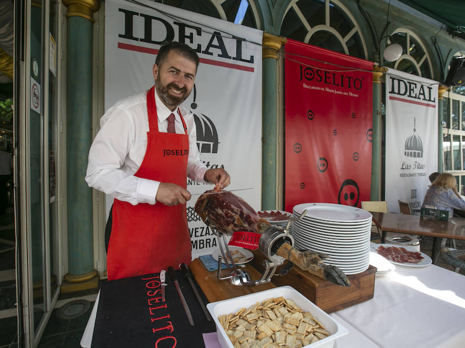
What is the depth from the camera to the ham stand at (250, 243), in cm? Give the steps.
Opposite edges: (219, 279), (301, 216)
Real size across the line of sight ≈ 39.3 cm
Size in pixels = √((301 − 219)² + (279 − 216)²) = 103 px
Focal length ≈ 250 px
Depth = focal length × real size / size in pixels = 250 × 39.3 / 103 = 95.4 cm
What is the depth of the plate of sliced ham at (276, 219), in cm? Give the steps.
Opposite edges: (257, 213), (289, 220)
Real size across the line of sight ≈ 17.3 cm
Size in pixels = √((289 − 257)² + (220 − 213)²) = 33 px
Depth = focal length × real size / size in pixels = 250 × 17.3 / 33 = 131.1 cm
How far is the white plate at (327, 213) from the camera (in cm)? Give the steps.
Opposite edges: (292, 209), (372, 215)
Real size across the line of sight ≈ 36.3 cm
Size in pixels = √((372 − 292)² + (215 − 209)²) = 80 px
Depth = focal length × real size / size in pixels = 250 × 36.3 / 80 = 113.4 cm
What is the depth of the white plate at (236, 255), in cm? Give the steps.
Opposite edges: (213, 250), (253, 259)
Real size across the line of sight ≈ 21.5 cm
Size in pixels = √((253 − 213)² + (259 − 250)²) = 41 px
Depth = focal length × real size / size in pixels = 250 × 21.5 / 41 = 131.1 cm
